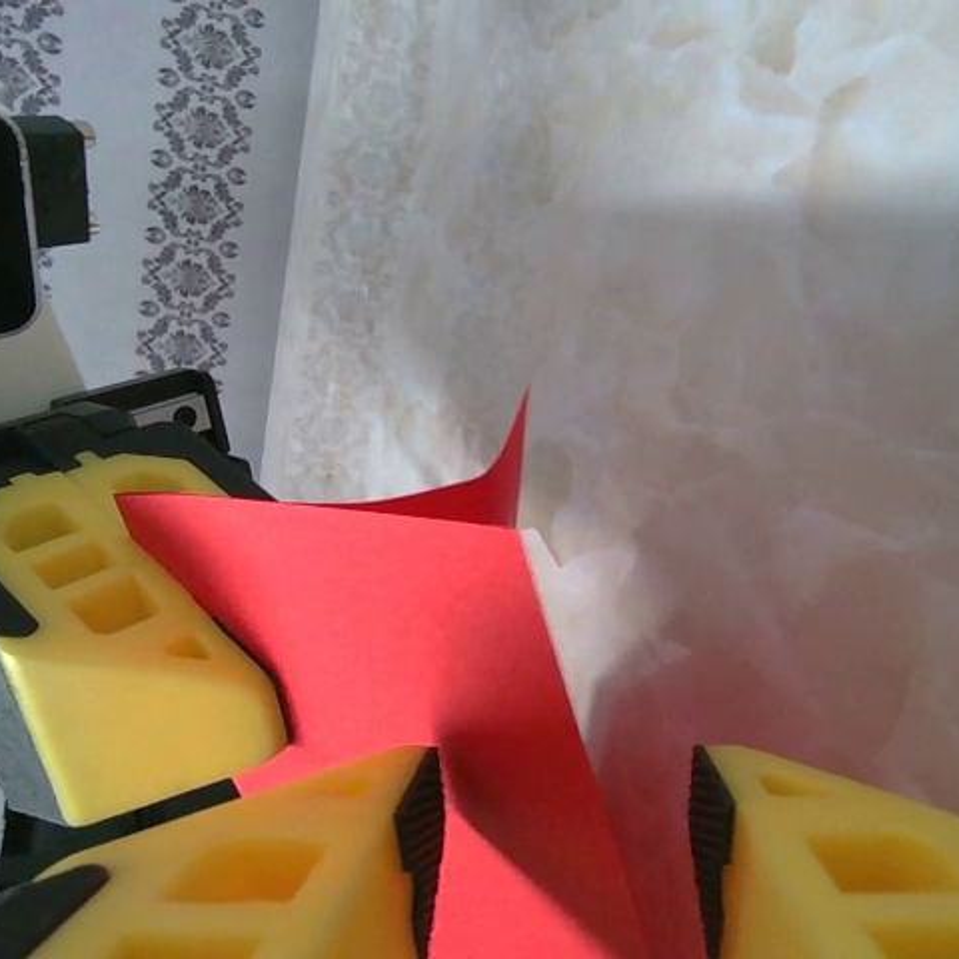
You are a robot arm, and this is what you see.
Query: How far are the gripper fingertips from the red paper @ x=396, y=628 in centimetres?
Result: The fingertips are 2.8 centimetres from the red paper @ x=396, y=628.
